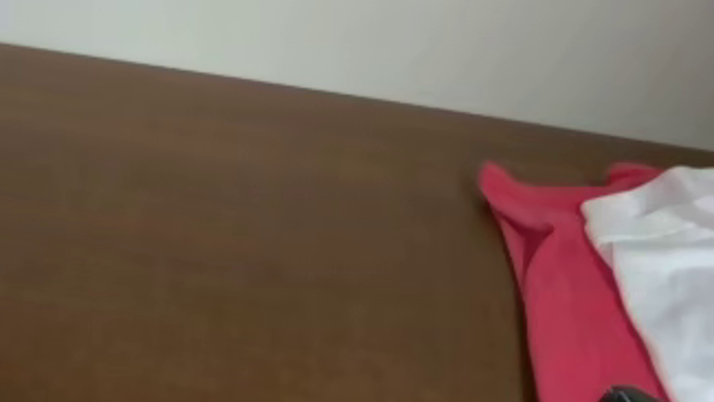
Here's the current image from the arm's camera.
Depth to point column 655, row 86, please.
63.4cm.
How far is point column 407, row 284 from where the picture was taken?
41.5cm.
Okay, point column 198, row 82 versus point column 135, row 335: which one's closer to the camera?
Point column 135, row 335.
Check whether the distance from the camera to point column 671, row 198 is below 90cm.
Yes.
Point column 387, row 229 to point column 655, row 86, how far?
31.0cm.
